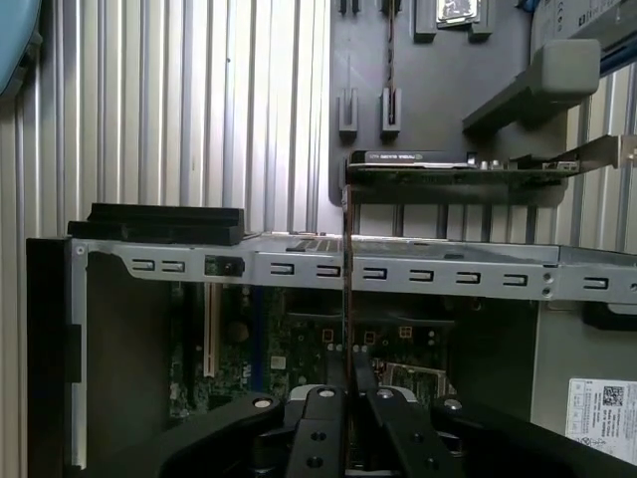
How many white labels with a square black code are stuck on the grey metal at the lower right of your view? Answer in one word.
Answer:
One
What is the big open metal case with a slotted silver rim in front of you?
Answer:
It is an open desktop computer case.
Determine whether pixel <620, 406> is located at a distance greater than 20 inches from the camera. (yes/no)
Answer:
No.
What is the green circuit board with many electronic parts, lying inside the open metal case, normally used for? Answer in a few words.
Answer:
Connecting a computer's components.
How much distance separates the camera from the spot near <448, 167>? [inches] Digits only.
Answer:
10.7
